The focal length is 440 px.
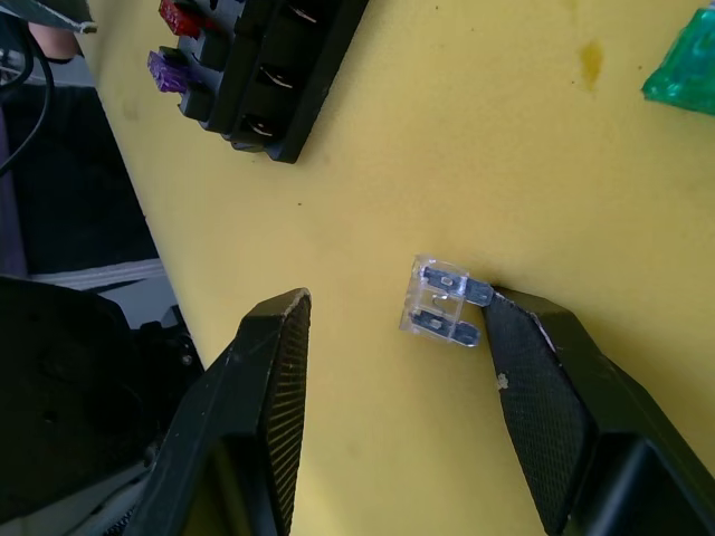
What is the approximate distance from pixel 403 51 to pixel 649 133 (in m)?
0.059

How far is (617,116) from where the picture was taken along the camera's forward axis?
7.7 centimetres

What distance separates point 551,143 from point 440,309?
0.041 metres

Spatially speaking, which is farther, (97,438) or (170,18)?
(97,438)

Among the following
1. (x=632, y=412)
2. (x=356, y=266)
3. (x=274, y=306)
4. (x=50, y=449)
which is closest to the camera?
(x=632, y=412)

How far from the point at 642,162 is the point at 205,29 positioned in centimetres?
10.5

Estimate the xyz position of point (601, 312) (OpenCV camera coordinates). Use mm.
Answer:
(44, 8, 79)

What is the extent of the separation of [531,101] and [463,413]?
2.70 inches

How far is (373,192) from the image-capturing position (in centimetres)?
11.8

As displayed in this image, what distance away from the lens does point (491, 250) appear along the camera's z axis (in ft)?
0.315

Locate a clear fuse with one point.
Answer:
(441, 303)

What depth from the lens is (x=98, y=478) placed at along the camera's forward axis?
226mm

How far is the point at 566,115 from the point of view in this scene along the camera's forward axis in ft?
0.272

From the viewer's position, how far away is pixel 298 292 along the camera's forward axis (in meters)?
0.107

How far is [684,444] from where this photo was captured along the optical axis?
0.060m

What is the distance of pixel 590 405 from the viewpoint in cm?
6.2

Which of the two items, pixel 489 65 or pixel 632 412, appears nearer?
pixel 632 412

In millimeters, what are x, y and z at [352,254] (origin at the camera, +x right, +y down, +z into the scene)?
(-2, -3, 126)
